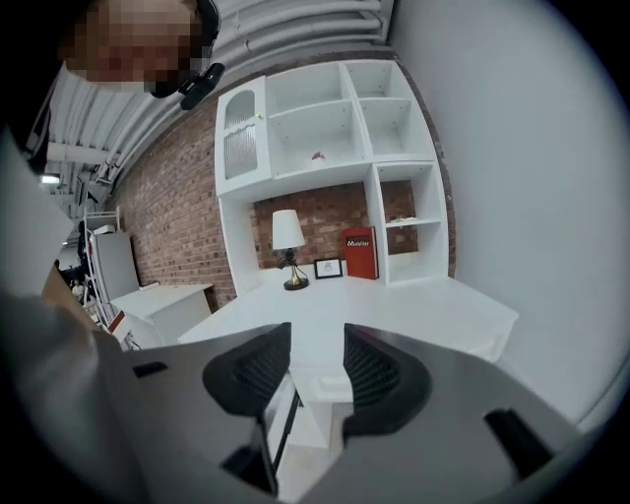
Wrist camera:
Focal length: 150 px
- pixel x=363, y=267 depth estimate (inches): 28.3
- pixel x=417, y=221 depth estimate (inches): 20.9
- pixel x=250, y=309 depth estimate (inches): 21.6
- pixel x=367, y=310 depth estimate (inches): 17.6
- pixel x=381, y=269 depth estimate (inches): 25.2
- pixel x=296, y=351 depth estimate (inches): 12.2
